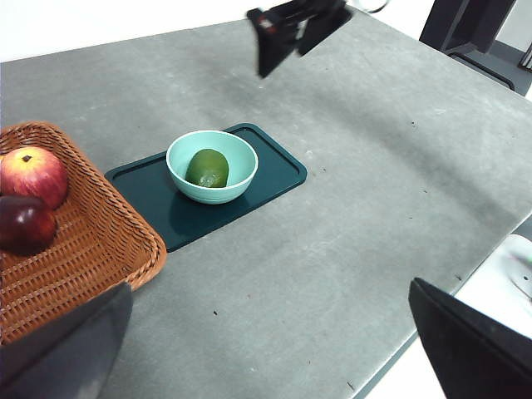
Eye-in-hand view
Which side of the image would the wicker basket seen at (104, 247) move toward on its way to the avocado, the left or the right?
right
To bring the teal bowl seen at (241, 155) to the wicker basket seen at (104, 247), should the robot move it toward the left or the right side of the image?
left
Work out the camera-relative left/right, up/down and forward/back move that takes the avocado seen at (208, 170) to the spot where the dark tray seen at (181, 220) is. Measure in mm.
left by 33 mm, down by 66 mm and back by 11 mm
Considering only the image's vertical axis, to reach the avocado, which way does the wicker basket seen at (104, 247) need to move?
up
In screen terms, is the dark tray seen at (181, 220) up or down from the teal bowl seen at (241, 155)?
down
